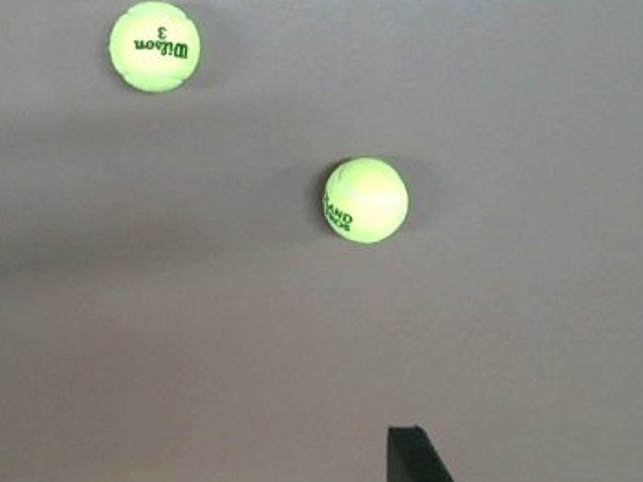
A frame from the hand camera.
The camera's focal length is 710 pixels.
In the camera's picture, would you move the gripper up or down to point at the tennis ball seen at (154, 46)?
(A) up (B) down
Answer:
A
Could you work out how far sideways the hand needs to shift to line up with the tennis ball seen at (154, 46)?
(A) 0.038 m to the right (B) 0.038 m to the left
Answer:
B
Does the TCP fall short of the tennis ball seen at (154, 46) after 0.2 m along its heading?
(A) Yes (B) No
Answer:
A
